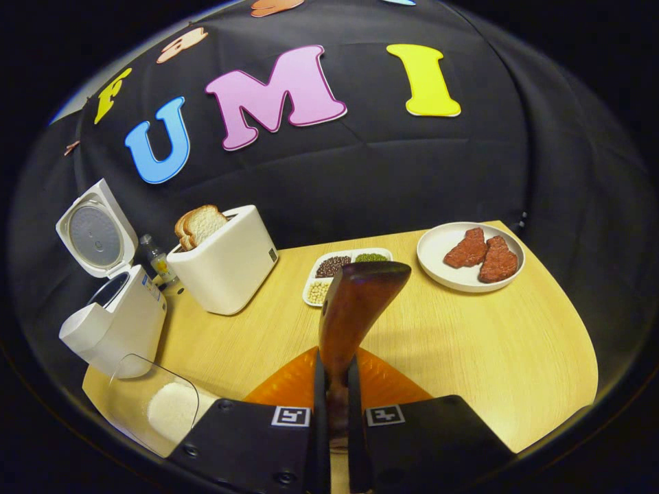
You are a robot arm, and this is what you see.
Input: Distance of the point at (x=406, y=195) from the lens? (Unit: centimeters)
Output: 56 centimeters.
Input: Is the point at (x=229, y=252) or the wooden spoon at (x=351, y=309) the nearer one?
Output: The wooden spoon at (x=351, y=309).
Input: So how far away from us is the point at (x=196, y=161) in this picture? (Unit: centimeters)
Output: 55 centimeters.
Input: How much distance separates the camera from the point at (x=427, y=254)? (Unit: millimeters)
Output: 390 millimeters.
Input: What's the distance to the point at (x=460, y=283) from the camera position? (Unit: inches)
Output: 11 inches.
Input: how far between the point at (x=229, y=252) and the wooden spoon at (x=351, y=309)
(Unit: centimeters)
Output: 34 centimeters.
